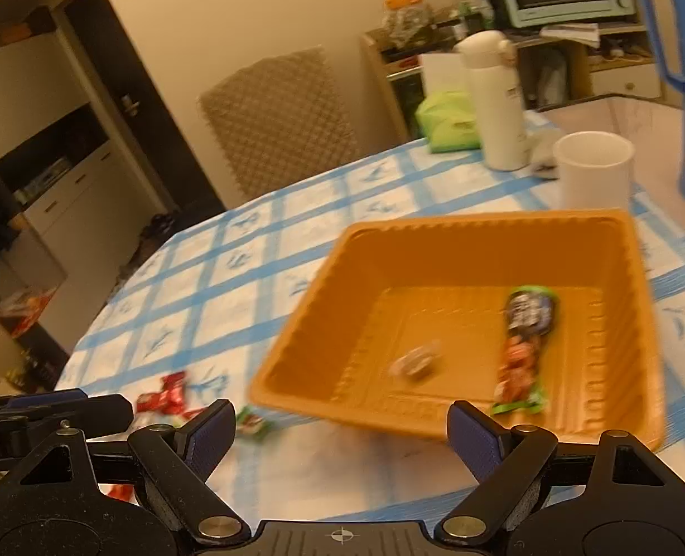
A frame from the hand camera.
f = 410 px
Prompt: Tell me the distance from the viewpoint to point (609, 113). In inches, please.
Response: 22.5

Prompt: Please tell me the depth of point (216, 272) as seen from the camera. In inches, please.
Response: 23.8

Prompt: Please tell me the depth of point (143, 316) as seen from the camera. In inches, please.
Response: 23.4

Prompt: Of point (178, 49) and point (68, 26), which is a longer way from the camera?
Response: point (68, 26)

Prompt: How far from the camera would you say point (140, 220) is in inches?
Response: 117.4

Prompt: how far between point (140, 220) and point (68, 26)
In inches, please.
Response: 69.8

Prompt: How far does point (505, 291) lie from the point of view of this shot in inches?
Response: 14.4

